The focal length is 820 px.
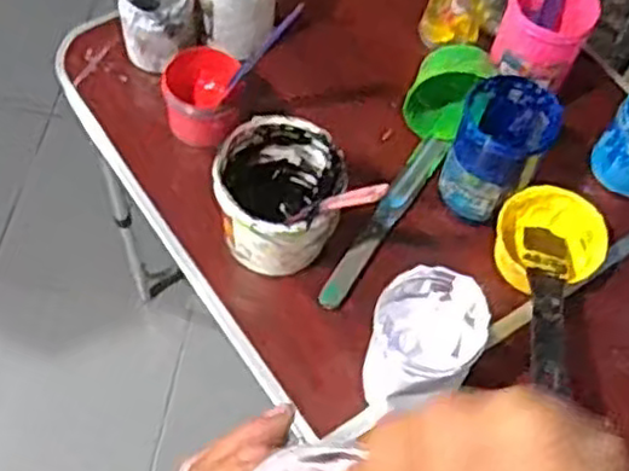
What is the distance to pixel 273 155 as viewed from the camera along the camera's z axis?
2.858 feet

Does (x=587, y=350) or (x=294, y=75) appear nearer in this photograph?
(x=587, y=350)

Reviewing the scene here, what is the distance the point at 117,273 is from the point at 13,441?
1.109 feet

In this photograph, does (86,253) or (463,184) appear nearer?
(463,184)

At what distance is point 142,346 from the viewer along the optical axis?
150.9 cm

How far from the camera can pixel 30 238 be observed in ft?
4.959

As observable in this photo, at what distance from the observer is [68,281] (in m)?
1.467

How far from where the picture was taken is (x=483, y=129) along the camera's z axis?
2.834 feet

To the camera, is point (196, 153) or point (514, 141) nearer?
point (514, 141)

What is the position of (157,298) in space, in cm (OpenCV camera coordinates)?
(-28.8, 11.7, 151.6)

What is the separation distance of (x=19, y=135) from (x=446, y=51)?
110.1 centimetres

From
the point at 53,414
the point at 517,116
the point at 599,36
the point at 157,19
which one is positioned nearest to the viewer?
the point at 517,116

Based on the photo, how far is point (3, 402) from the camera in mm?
1430

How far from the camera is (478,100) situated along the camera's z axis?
861 mm

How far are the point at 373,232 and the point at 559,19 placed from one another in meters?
0.329

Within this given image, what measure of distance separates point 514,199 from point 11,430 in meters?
0.997

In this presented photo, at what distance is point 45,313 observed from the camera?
1455mm

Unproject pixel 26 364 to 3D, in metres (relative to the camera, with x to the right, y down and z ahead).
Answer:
(-0.506, 0.226, 1.446)

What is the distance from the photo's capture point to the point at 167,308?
1.524 metres

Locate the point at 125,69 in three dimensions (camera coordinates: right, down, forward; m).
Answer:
(-0.225, -0.198, 0.985)

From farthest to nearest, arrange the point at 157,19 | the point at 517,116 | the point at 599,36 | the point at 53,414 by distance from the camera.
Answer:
1. the point at 53,414
2. the point at 599,36
3. the point at 157,19
4. the point at 517,116

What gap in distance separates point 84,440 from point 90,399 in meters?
0.073

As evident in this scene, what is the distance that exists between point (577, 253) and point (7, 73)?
1.320 m
